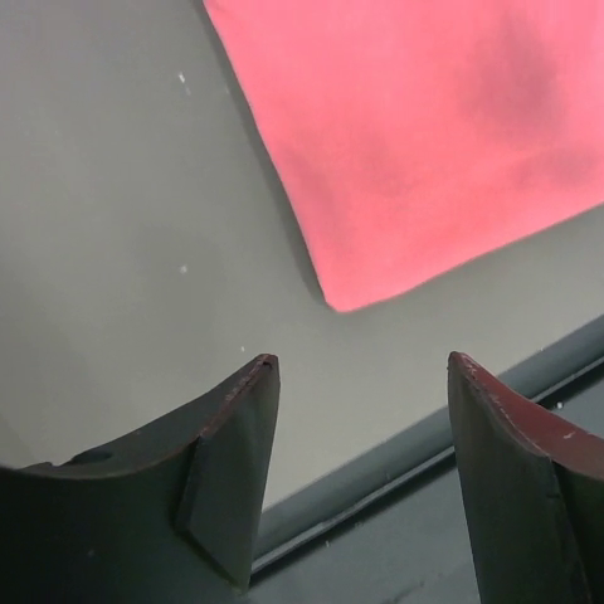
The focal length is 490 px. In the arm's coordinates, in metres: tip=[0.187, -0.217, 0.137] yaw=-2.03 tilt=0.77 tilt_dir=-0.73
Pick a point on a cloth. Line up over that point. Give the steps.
Cloth: pixel (434, 131)
Where the gripper would land: (307, 308)
Error right in the picture ≈ 0.065 m
Error up in the picture ≈ 0.092 m
Picture right, in the arm's axes = (cos(yaw), sin(yaw)) = (cos(-2.03), sin(-2.03)) = (-0.443, -0.896)
Picture up, in the arm's axes = (-sin(yaw), cos(yaw)) = (0.896, -0.443)
Move = error right · picture right + error up · picture up = 0.065 · (-0.443, -0.896) + 0.092 · (0.896, -0.443) = (0.054, -0.099) m
New position = tip + move = (0.187, -0.217) + (0.054, -0.099) = (0.241, -0.316) m
Length of the move = √(0.054² + (-0.099)²) = 0.113 m
Lined up to begin with (within 0.02 m)? 0.113 ≥ 0.02, so no
